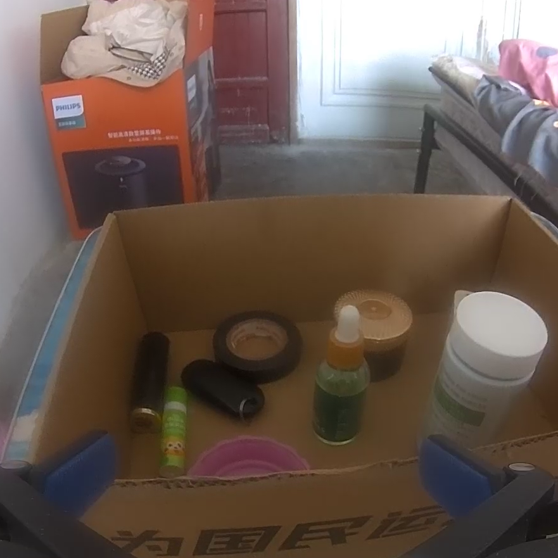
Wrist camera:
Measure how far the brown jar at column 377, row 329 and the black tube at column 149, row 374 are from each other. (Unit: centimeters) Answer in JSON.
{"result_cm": 15.5}
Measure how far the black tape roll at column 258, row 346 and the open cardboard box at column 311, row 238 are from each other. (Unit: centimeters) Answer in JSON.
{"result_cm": 8.6}
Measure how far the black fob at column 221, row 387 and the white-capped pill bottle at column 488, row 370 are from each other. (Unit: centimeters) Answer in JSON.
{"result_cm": 17.0}
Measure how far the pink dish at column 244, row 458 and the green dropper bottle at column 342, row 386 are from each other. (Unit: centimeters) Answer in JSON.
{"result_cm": 6.8}
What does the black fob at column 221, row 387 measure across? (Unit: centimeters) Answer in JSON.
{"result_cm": 2.7}
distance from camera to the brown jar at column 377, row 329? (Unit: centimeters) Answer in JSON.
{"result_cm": 30.9}
